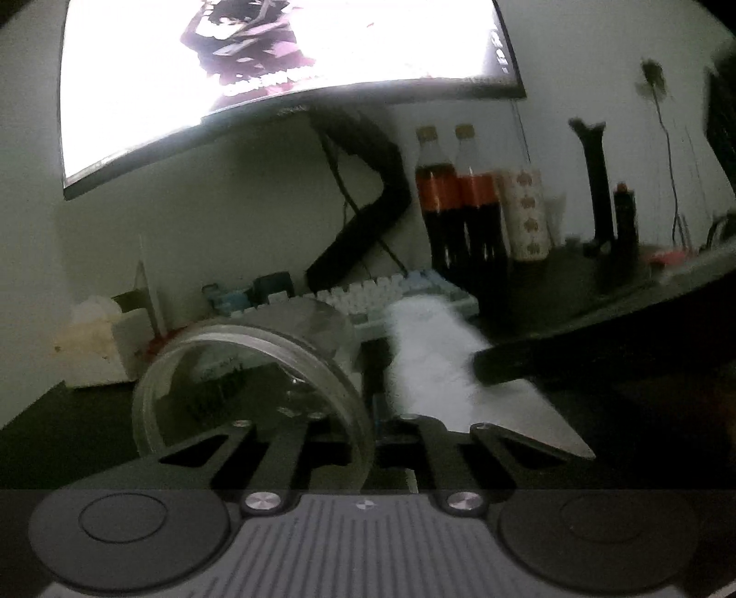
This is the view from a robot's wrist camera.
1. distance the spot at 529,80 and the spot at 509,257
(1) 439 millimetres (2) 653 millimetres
(1)
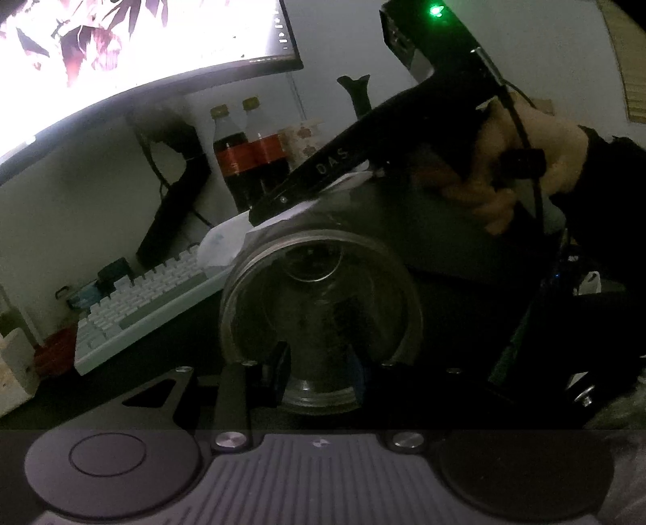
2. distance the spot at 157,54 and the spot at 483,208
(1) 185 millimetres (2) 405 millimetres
(2)
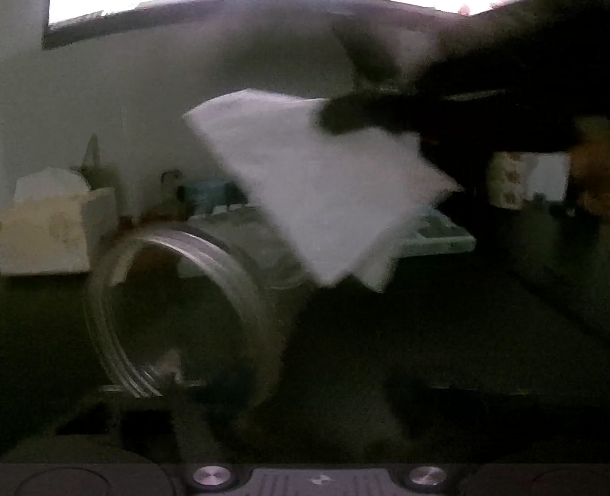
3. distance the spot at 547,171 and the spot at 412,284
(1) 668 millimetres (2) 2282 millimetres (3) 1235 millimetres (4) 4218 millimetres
(1)
